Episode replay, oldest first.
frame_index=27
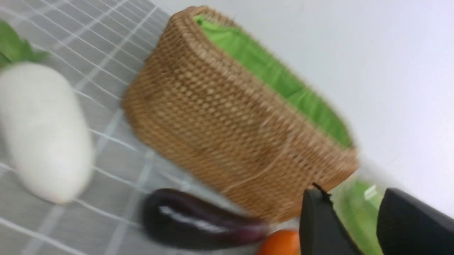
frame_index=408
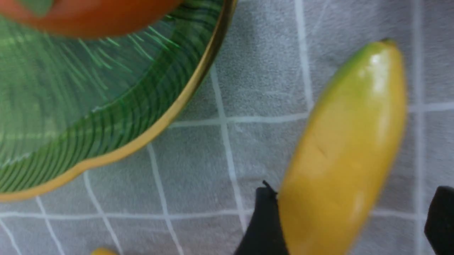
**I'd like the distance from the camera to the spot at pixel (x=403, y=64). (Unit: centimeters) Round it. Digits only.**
12

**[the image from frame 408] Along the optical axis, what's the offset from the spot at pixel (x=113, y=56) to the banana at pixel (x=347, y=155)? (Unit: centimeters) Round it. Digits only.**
-4

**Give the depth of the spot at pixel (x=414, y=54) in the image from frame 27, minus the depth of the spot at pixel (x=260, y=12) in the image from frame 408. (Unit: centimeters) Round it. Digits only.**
59

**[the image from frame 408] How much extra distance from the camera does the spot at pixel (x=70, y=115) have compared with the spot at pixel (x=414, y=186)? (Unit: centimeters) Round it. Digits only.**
3

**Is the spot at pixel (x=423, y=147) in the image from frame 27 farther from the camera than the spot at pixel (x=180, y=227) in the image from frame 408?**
Yes.

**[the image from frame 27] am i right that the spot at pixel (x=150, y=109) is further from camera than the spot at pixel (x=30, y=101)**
Yes.

